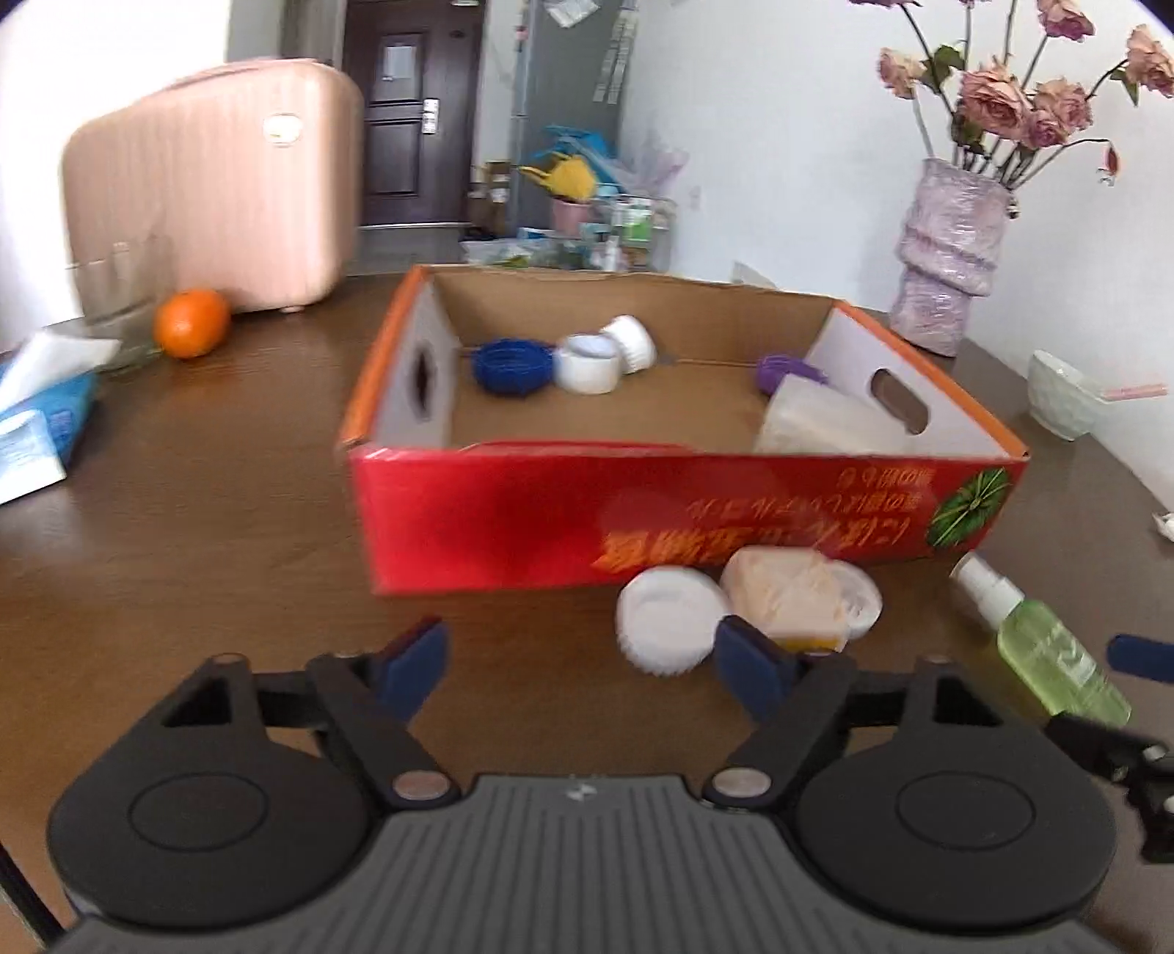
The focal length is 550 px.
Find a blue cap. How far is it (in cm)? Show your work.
Pixel: (507, 365)
Endpoints: (473, 367), (553, 367)
Span in pixels = 553 - 473 = 80 px
Actual span ~ 5.0 cm
Distance = focal length * actual span / span in pixels = 550 * 5.0 / 80 = 34.4 cm
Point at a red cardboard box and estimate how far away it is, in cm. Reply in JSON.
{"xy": [475, 488], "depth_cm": 17.7}
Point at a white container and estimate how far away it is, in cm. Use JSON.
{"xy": [1049, 392], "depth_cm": 42.8}
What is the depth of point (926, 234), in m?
0.50
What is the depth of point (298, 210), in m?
0.37
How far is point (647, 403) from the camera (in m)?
0.35
